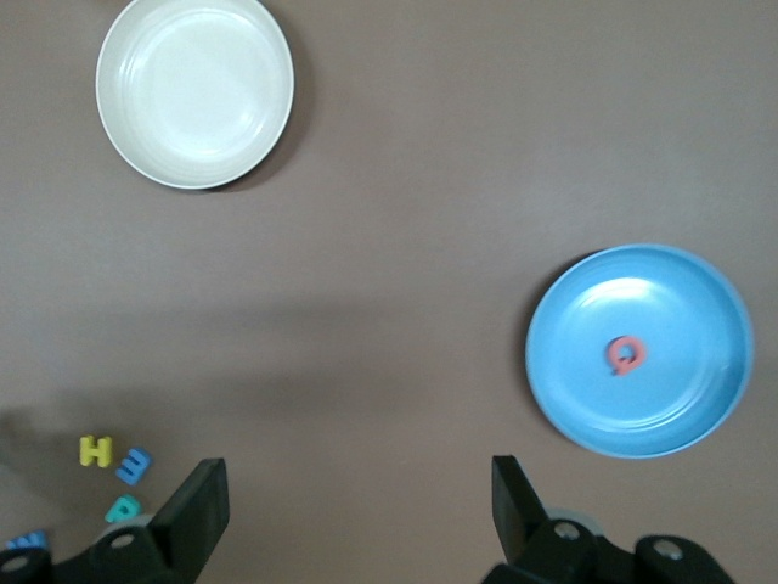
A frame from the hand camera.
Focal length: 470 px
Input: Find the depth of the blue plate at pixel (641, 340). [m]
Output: 0.442 meters
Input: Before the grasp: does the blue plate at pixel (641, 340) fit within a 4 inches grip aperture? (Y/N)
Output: N
